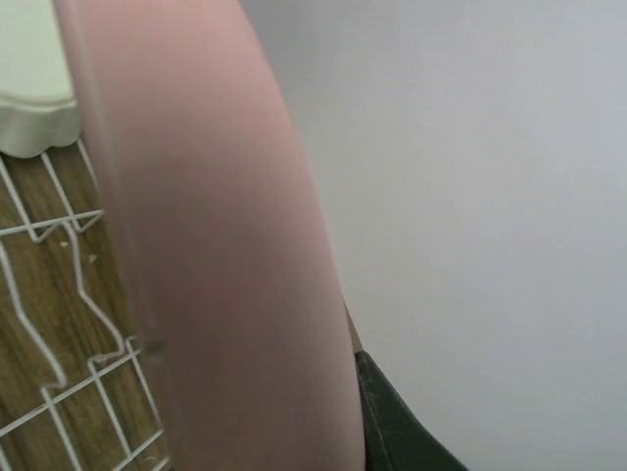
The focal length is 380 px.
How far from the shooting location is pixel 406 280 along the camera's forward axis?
586 mm

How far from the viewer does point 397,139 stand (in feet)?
1.77

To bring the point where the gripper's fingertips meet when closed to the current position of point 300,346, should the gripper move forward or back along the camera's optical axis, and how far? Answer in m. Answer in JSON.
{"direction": "back", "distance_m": 0.033}

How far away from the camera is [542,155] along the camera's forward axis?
18.42 inches

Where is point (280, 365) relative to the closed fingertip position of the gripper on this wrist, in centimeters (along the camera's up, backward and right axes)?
(1.4, 3.6, -0.6)

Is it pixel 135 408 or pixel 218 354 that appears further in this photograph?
pixel 135 408

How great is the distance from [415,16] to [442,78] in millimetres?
86

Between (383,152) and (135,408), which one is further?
(383,152)

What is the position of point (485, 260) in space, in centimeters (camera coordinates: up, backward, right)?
(-3.5, -52.9, 24.1)

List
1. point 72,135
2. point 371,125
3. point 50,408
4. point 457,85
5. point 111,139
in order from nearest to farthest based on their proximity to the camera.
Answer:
point 111,139 < point 50,408 < point 72,135 < point 457,85 < point 371,125

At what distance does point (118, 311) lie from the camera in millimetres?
305

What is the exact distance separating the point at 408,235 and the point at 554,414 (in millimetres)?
328

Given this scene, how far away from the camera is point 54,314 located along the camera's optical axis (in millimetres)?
266

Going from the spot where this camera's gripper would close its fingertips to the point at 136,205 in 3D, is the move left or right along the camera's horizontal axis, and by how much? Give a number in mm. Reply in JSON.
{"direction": "left", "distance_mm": 26}

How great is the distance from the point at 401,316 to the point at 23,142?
522 millimetres

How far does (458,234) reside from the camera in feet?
1.75

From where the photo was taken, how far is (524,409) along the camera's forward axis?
55.7 cm

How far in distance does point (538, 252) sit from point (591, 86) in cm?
20.4

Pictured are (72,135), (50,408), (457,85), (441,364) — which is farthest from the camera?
(441,364)

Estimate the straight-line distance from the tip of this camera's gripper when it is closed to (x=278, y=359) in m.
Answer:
0.04

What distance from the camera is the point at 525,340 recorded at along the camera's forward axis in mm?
532

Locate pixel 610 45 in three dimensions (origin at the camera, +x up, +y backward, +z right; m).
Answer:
(0.207, -0.414, 0.327)

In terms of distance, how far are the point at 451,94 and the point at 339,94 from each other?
6.15 inches

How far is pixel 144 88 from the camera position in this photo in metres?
0.06

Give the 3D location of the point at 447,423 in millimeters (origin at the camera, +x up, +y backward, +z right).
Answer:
(-305, -617, 221)

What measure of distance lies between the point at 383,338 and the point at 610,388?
1.008 feet

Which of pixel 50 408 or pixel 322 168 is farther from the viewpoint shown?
pixel 322 168
